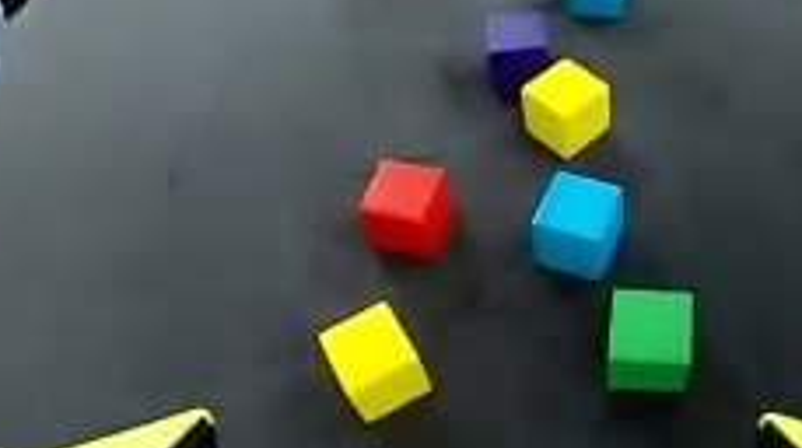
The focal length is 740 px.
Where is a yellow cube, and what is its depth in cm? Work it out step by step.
Position in the image: (383, 376)
Opposite edges: (350, 316), (400, 409)
Apparent size = √((400 - 350)² + (409 - 316)²) = 106 px
Real size ≈ 4.1 cm
Distance from the camera = focal length × real size / apparent size = 740 × 4.1 / 106 = 28.6 cm
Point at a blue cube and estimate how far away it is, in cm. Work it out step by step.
Position in the image: (583, 211)
Opposite edges: (565, 270), (591, 179)
Apparent size = √((591 - 565)² + (270 - 179)²) = 95 px
Real size ≈ 3.9 cm
Distance from the camera = focal length × real size / apparent size = 740 × 3.9 / 95 = 30.4 cm
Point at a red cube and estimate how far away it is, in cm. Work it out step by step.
Position in the image: (404, 201)
Opposite edges: (362, 203), (452, 216)
Apparent size = √((452 - 362)² + (216 - 203)²) = 91 px
Real size ≈ 4.0 cm
Distance from the camera = focal length × real size / apparent size = 740 × 4.0 / 91 = 32.5 cm
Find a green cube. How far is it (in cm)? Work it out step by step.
Position in the image: (653, 323)
Opposite edges: (649, 292), (649, 390)
Apparent size = 390 - 292 = 98 px
Real size ≈ 3.7 cm
Distance from the camera = focal length × real size / apparent size = 740 × 3.7 / 98 = 27.9 cm
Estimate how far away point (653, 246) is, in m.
0.32
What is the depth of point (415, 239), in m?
0.32
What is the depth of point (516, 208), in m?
0.34
